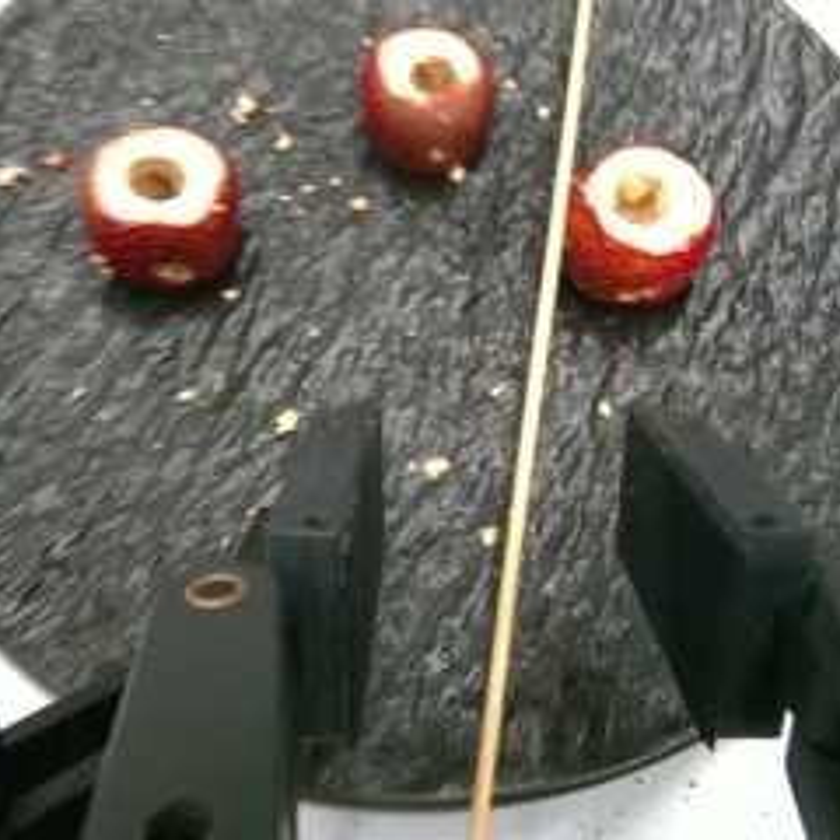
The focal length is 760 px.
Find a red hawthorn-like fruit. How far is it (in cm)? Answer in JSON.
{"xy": [642, 204], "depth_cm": 14.9}
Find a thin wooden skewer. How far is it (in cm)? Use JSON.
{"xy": [488, 757], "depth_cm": 11.4}
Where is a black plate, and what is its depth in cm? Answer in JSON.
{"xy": [82, 481], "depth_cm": 13.3}
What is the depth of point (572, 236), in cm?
14.8
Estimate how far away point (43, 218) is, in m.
0.153
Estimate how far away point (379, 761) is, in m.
0.114
